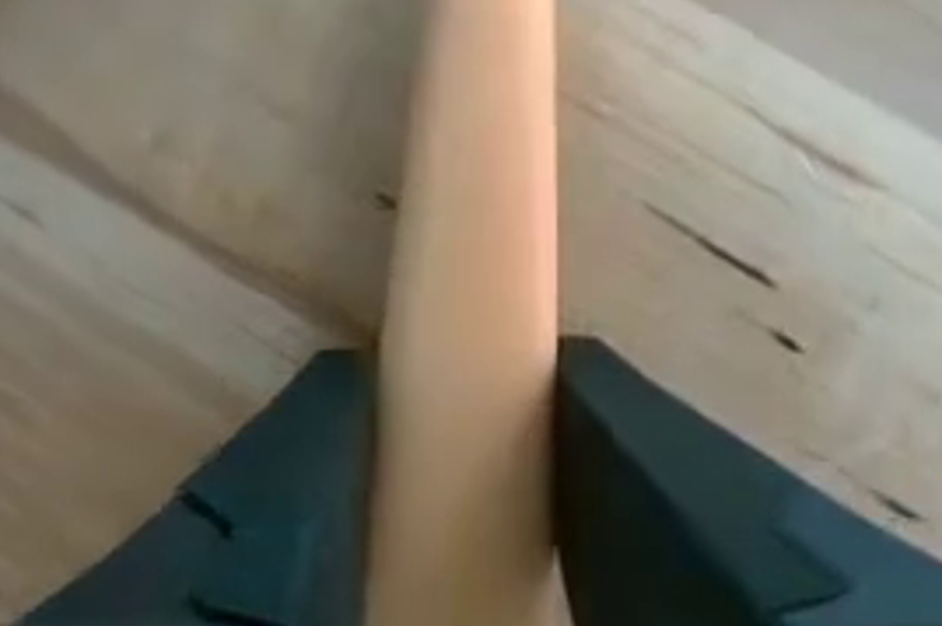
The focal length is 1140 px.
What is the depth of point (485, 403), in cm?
9.4
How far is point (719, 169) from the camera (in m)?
0.109
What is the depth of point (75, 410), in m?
0.111
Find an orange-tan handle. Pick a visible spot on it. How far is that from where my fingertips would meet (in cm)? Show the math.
Where the fingertips would meet: at (467, 393), depth ≈ 10.9 cm
Orange-tan handle: at (460, 599), depth ≈ 9.3 cm
Forward = object depth - fingertip depth = 9.3 - 10.9 = -1.6 cm
Right of the fingertips ≈ -0.2 cm
Down from the fingertips ≈ 1.4 cm
Straight-line distance = sqrt(forward^2 + right^2 + down^2) = sqrt((-1.6)^2 + (-0.2)^2 + 1.4^2) = 2.1 cm
